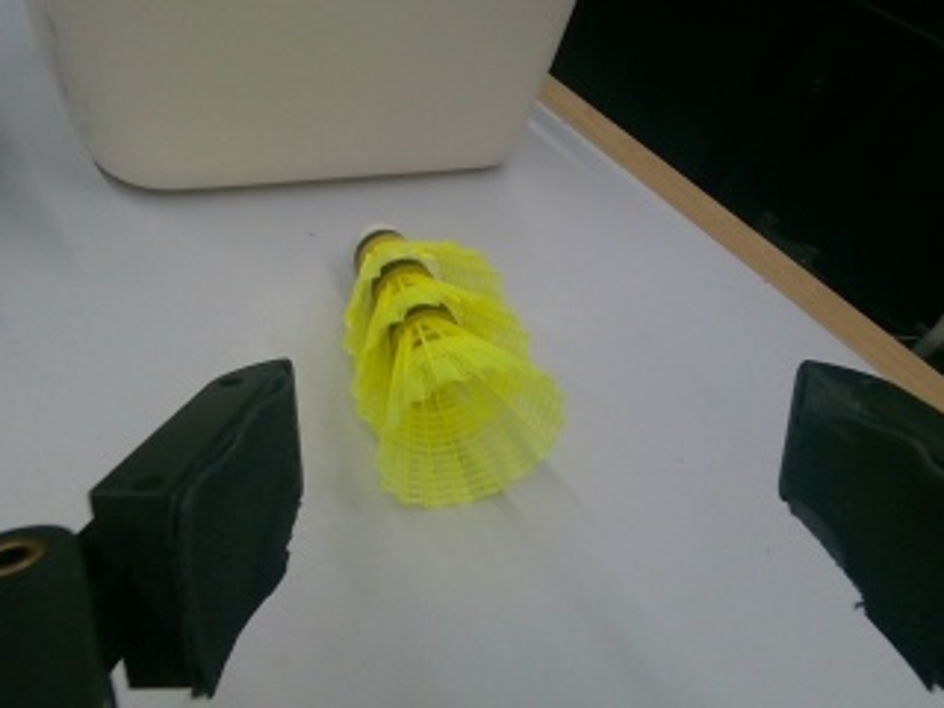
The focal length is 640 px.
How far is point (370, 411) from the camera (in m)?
0.230
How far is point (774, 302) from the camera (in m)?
0.398
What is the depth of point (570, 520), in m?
0.238
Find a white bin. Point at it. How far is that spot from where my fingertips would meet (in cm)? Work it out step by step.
Where the fingertips would meet: at (535, 403), depth ≈ 11.2 cm
White bin: at (228, 92), depth ≈ 27.2 cm
Forward = object depth - fingertip depth = 27.2 - 11.2 = 16.0 cm
Right of the fingertips ≈ -11.8 cm
Down from the fingertips ≈ -12.1 cm
Total distance = √(forward² + right² + down²) = √(16.0² + (-11.8)² + (-12.1)²) = 23.3 cm
